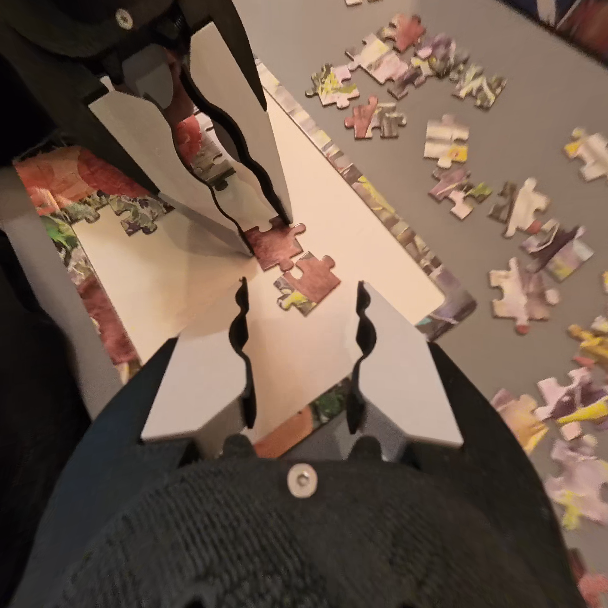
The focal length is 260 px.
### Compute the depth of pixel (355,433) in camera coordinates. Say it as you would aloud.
One hundred fifty-one millimetres

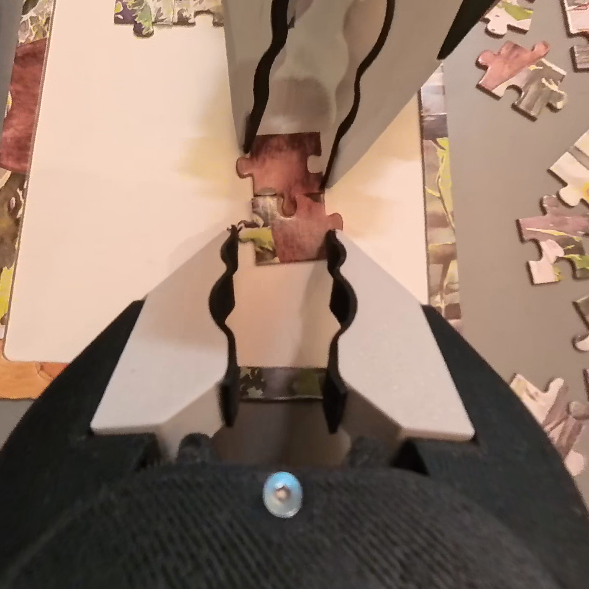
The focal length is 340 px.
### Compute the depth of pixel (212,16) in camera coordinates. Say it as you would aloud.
One hundred fifty-nine millimetres

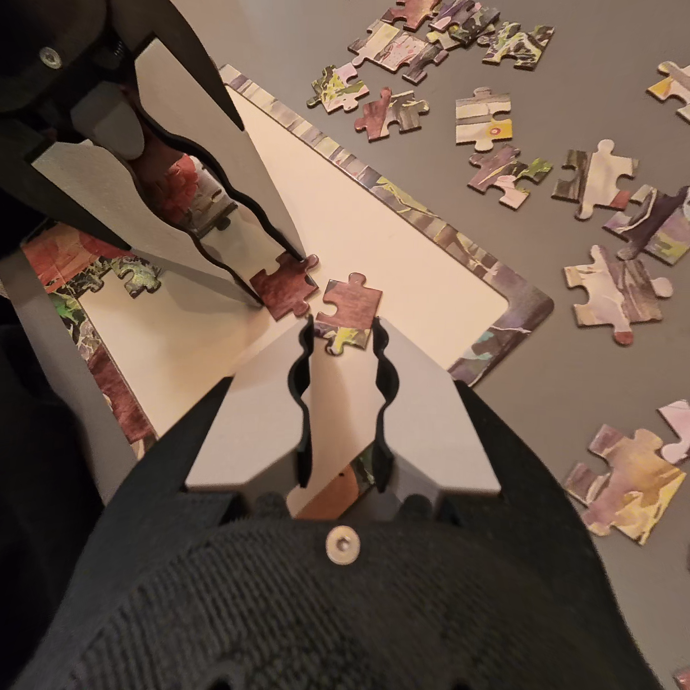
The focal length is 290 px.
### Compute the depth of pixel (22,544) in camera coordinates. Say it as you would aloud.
One hundred thirty-four millimetres

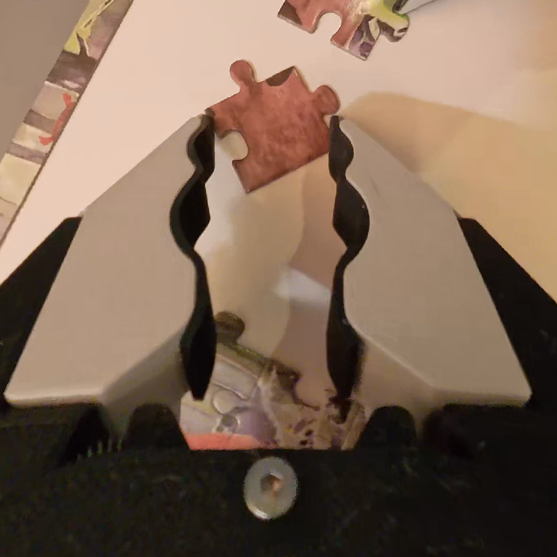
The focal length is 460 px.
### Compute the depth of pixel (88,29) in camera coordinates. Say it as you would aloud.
One hundred forty-two millimetres

